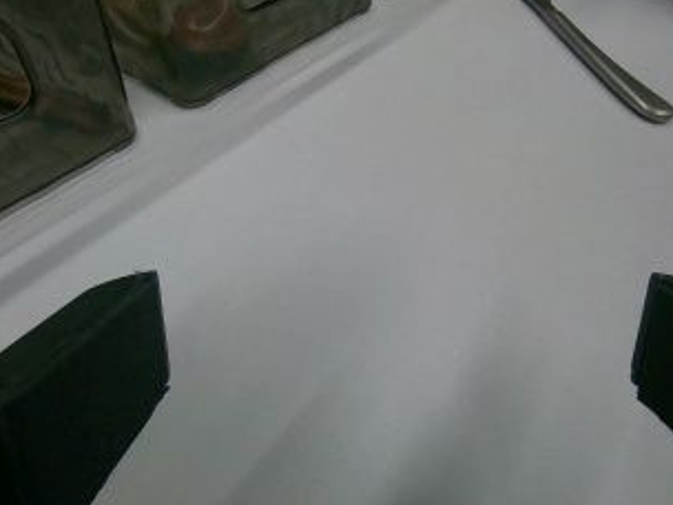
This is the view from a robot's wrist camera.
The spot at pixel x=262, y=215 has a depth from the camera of 0.181 meters.
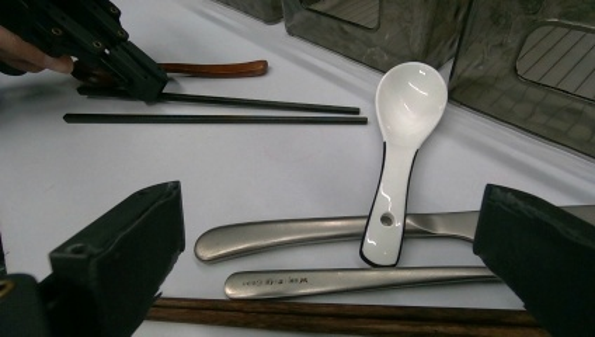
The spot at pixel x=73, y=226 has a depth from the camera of 0.175 meters.
